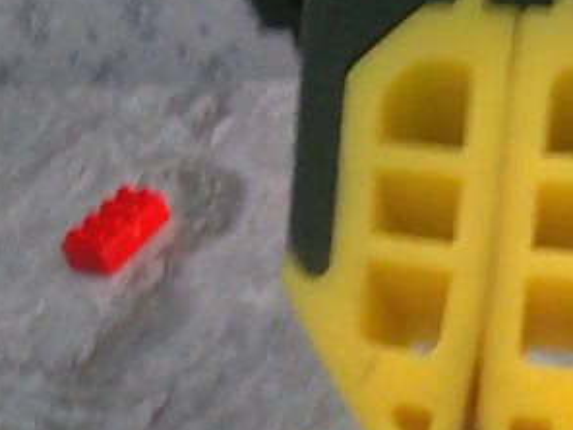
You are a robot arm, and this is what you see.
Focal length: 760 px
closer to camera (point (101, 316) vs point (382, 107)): point (382, 107)
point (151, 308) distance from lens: 43.0 cm
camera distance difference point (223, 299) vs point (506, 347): 34.1 cm
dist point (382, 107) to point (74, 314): 37.8 cm
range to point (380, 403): 8.8 cm
